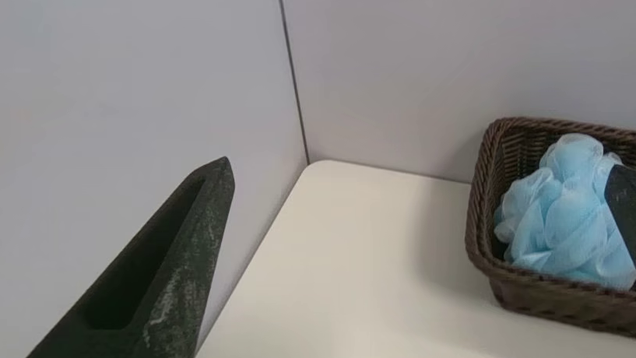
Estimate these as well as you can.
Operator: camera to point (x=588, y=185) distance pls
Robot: 15.2 inches
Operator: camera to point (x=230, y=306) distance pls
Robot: 19.5 inches
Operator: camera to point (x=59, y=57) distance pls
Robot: 11.1 inches
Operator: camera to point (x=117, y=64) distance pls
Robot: 12.7 inches
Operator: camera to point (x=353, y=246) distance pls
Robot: 20.9 inches
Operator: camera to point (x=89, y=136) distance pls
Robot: 12.2 inches
